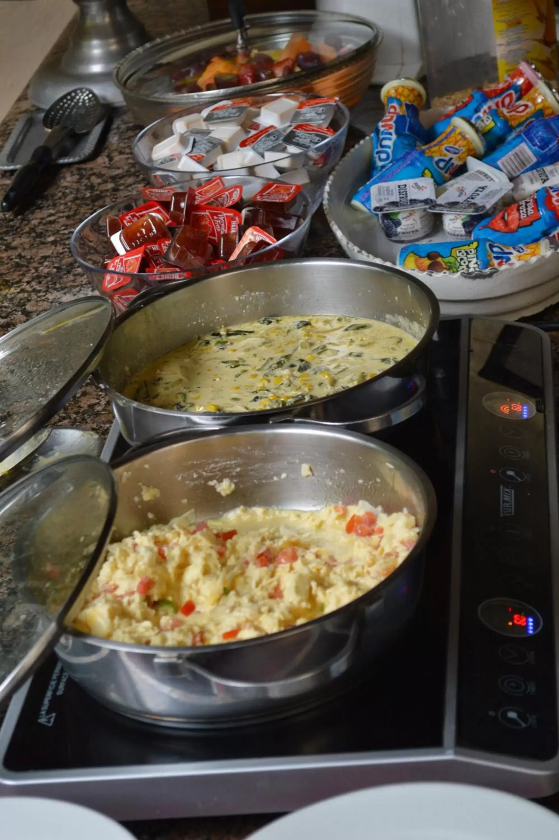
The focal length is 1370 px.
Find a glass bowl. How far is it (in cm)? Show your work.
Position in the image: (262, 33)
Opposite edges: (113, 78), (381, 40)
Size in pixels = √((381 - 113)² + (78 - 40)²) = 271 px
Real size ≈ 34.0 cm
Depth = focal length · real size / size in pixels = 1370 · 34.0 / 271 = 171.9 cm
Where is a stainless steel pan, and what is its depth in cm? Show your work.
Position in the image: (278, 653)
Opposite edges: (137, 717), (369, 438)
Size in pixels = √((369 - 137)² + (717 - 438)²) = 363 px
Real size ≈ 23.1 cm
Depth = focal length · real size / size in pixels = 1370 · 23.1 / 363 = 87.2 cm
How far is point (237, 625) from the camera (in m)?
0.877
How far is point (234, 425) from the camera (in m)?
1.003
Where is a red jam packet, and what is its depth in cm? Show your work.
Position in the image: (144, 212)
Opposite edges: (119, 217), (166, 210)
Size in pixels = √((166 - 119)² + (217 - 210)²) = 48 px
Real size ≈ 4.6 cm
Depth = focal length · real size / size in pixels = 1370 · 4.6 / 48 = 131.3 cm
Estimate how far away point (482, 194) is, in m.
1.305
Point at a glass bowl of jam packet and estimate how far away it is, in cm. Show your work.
Position in the image: (189, 232)
Opposite edges: (75, 257), (310, 205)
Size in pixels = √((310 - 75)² + (257 - 205)²) = 241 px
Real size ≈ 22.7 cm
Depth = focal length · real size / size in pixels = 1370 · 22.7 / 241 = 129.0 cm
